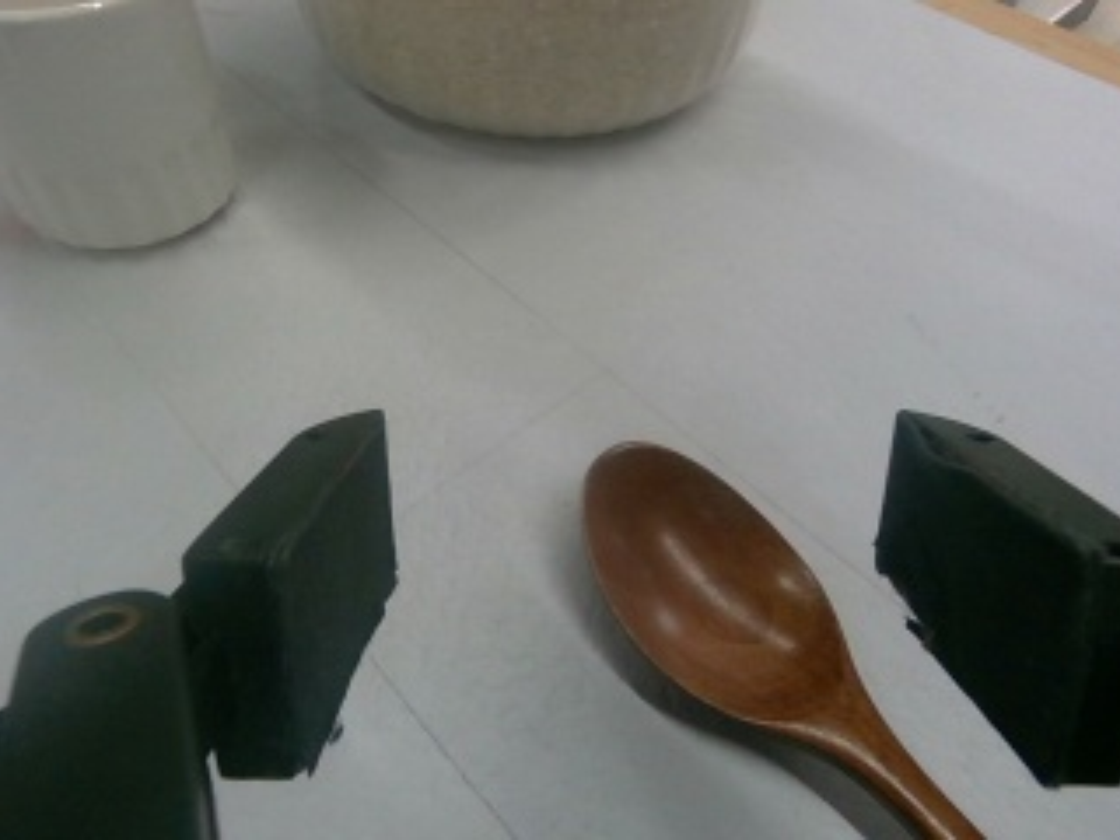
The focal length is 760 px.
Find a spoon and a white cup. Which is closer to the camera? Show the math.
Spoon: pixel (715, 600), depth ≈ 14.9 cm
White cup: pixel (78, 78), depth ≈ 17.8 cm
Comparison: 14.9 < 17.8
Answer: spoon
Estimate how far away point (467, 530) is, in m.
0.173
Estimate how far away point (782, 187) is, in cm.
26.8
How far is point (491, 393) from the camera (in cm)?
19.8
